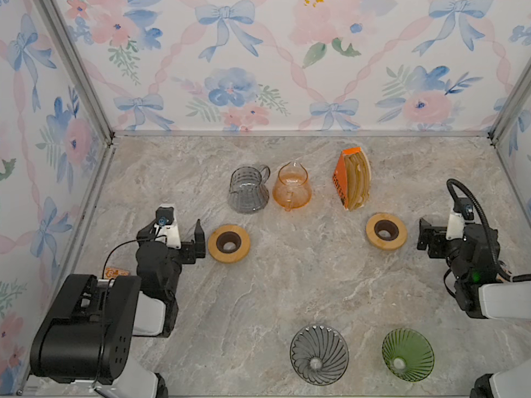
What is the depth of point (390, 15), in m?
1.002
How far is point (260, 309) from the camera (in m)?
0.901
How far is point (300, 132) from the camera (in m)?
1.288
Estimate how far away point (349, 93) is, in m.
1.181
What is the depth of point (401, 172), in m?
1.160
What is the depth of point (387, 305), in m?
0.906
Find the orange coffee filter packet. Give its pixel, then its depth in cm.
(352, 173), 105.0 cm
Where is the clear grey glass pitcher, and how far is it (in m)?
(248, 193), 1.005 m
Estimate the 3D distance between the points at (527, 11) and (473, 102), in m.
0.284
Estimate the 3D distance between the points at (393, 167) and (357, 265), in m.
0.343
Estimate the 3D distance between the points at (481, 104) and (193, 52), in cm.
85.2
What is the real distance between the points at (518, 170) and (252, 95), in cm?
81.3
